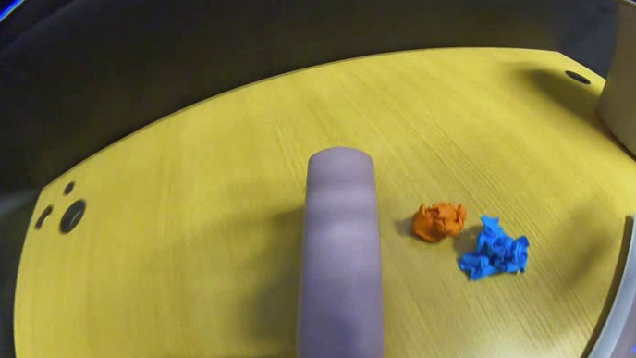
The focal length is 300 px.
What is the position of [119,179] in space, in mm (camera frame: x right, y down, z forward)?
(-228, -13, 289)

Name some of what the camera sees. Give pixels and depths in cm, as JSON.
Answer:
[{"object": "blue paper ball", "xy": [494, 251], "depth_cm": 16.1}, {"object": "orange paper ball", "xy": [439, 222], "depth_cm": 17.8}, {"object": "yellow wood-grain tabletop", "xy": [189, 290], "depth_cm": 18.0}, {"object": "lilac broom", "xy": [341, 273], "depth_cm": 10.9}]

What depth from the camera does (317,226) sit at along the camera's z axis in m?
0.126

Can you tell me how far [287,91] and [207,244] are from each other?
223mm

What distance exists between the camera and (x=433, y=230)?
0.594 feet

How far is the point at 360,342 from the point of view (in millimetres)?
91

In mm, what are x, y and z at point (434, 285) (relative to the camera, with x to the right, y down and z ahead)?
(72, 72, 161)

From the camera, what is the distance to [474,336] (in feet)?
0.437

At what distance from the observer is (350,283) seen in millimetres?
106

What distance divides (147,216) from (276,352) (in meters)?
0.181

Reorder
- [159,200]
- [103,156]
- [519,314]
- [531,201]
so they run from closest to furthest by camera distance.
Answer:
[519,314], [531,201], [159,200], [103,156]

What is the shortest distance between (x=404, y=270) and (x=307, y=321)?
0.303ft

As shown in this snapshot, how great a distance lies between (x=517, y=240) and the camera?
16.2 cm

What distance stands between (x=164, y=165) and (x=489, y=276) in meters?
0.314

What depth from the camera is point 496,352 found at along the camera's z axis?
0.122 m

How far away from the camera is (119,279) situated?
0.195 m

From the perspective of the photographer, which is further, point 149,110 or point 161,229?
point 149,110

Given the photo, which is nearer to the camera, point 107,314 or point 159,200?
point 107,314
